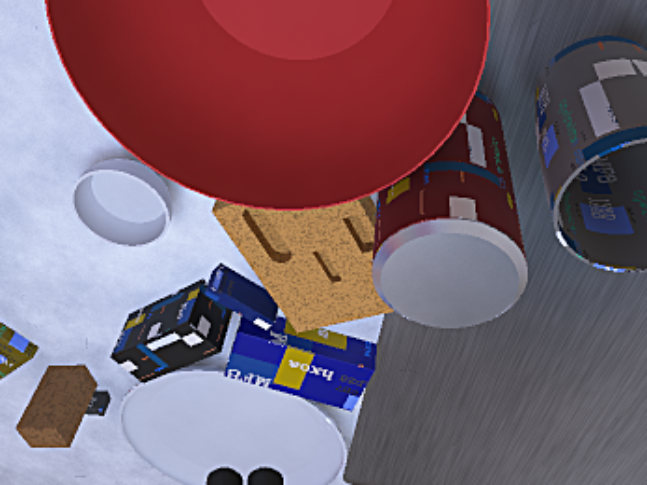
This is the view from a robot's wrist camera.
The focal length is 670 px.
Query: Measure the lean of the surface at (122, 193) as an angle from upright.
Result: 90 degrees.
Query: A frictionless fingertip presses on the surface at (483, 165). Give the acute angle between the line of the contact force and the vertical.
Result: 90 degrees.
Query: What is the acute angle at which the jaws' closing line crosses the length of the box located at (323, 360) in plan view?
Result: 15 degrees.
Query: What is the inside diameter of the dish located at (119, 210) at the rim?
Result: 6 centimeters.
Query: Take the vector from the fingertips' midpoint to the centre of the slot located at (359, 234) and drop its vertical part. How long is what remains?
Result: 16 centimeters.
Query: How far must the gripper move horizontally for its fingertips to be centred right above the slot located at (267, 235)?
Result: 17 centimeters.
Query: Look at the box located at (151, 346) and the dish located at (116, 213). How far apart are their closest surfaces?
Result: 6 centimeters.
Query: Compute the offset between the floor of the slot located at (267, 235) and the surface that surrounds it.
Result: 1 centimeter.
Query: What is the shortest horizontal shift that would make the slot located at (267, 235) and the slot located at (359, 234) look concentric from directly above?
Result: 6 centimeters.
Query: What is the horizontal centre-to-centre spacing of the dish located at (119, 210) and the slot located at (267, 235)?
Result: 10 centimeters.
